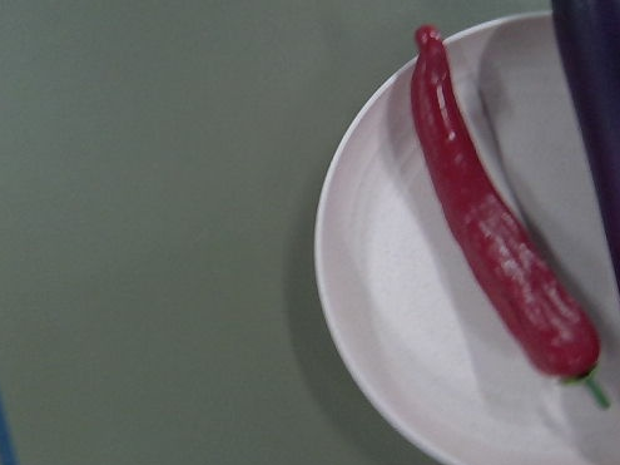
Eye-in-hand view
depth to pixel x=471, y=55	11.1 inches
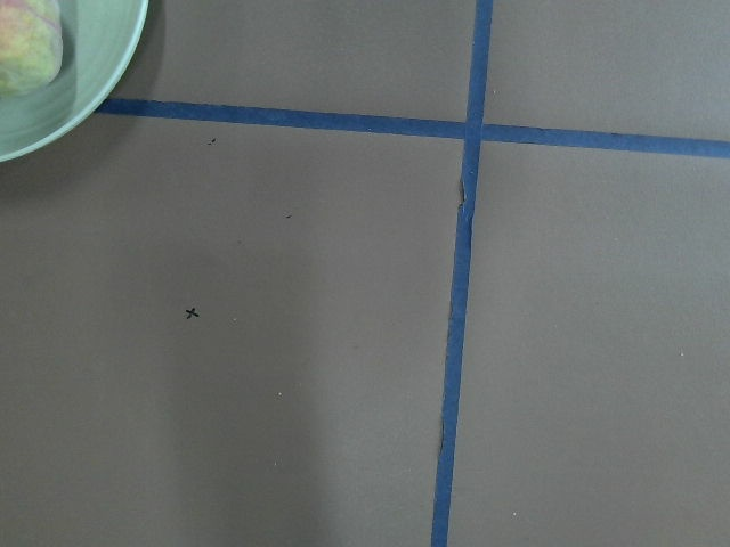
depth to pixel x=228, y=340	13.0 inches
